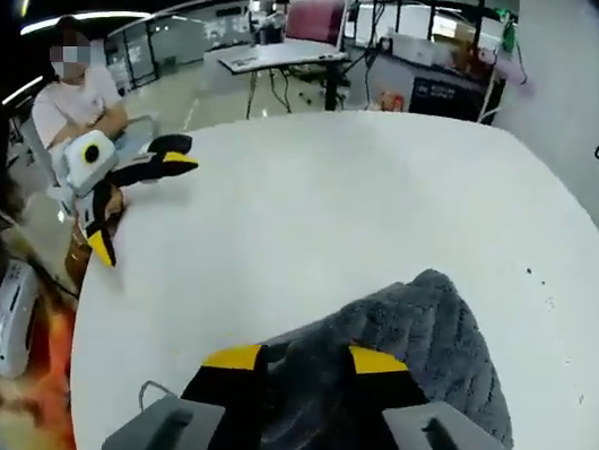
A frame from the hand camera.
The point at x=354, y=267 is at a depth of 9 inches.
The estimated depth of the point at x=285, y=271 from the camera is 9 inches.
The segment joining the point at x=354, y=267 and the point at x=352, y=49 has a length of 117 inches.
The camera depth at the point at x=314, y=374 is 4 inches.
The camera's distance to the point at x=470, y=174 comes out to 14 inches.
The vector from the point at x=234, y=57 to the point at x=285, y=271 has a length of 24 inches.
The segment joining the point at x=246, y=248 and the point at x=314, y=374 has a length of 7 inches.
